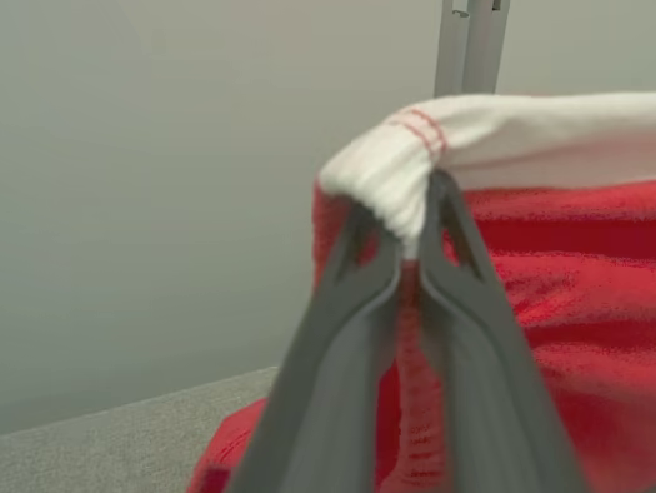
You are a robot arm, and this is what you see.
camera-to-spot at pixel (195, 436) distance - 26 cm
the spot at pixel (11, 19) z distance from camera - 33 cm
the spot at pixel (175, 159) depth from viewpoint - 41 cm
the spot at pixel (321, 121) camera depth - 42 cm
